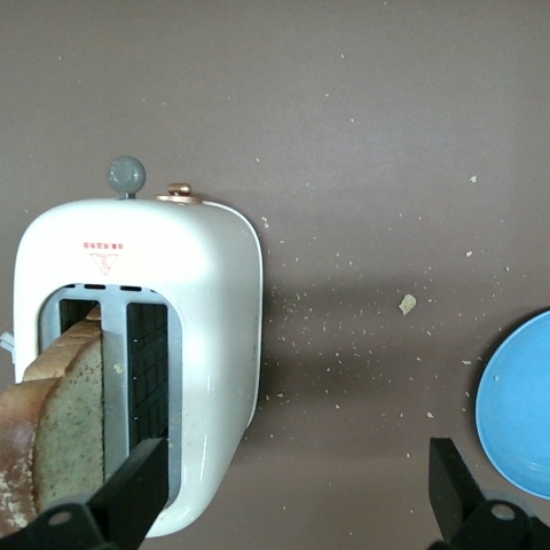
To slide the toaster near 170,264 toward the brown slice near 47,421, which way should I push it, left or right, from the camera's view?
left
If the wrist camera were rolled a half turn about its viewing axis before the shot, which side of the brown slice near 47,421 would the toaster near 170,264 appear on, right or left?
left
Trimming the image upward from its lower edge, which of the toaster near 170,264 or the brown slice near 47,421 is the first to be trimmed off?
the brown slice
